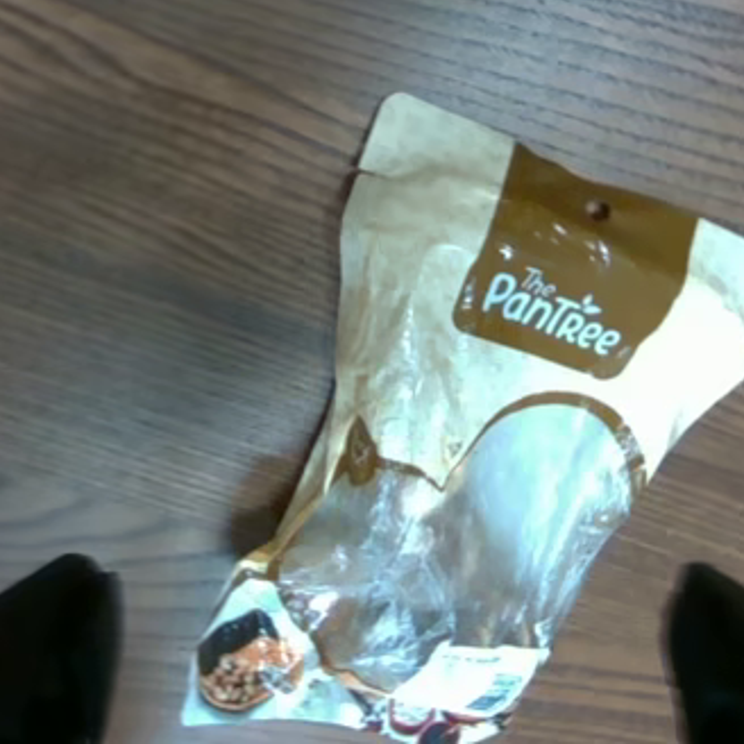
<question>Forward gap along the gripper's axis between gripper tips and the packet located at (554, 320) in millimeters? Digits only.</question>
<answer>143</answer>
<question>Which side of the fingers is the packet located at (554, 320) on, and how far over in millimeters?</question>
<answer>right: 56</answer>
